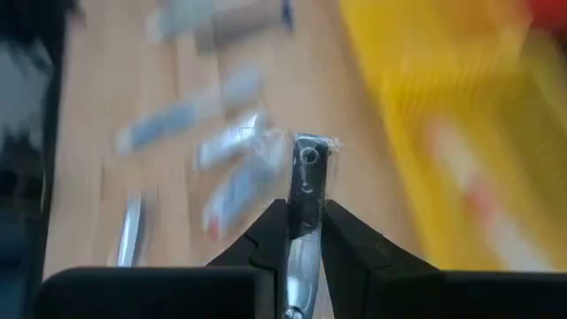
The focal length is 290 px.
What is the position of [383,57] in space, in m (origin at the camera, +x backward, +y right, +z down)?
(-0.295, 0.104, -0.107)

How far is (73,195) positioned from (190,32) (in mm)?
229

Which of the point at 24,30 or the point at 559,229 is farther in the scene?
the point at 24,30

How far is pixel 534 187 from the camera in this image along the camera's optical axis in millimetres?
212

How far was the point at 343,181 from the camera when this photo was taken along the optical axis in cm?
25.7

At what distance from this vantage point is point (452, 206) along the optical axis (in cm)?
23.2

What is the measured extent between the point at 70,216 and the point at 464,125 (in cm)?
38.4

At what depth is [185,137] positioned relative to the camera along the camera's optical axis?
300 millimetres

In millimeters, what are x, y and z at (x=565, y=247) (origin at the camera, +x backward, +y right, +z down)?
(-196, 195, 59)

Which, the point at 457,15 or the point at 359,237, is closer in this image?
the point at 359,237

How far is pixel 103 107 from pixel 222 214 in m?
0.21

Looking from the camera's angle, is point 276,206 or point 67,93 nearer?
point 276,206

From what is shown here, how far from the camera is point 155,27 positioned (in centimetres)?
36.9

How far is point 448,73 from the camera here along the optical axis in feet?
0.70

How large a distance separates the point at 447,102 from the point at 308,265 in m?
0.19

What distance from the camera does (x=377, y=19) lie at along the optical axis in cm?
31.4

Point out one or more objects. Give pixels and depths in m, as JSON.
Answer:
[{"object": "tube", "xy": [469, 170], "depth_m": 0.237}]

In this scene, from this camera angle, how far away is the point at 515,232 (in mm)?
216
